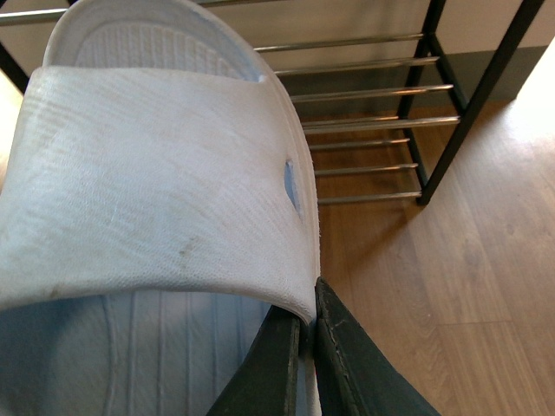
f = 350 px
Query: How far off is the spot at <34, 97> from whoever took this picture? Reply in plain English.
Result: Depth: 78 mm.
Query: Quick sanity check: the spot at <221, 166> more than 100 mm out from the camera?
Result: No.
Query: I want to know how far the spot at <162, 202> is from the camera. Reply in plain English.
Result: That's 69 mm.
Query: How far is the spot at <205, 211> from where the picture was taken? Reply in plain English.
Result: It's about 71 mm away.
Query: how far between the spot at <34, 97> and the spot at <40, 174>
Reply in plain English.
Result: The distance is about 21 mm.
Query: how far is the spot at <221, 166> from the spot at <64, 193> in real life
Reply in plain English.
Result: Looks like 32 mm.
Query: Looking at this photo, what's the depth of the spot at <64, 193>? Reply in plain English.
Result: Around 68 mm.
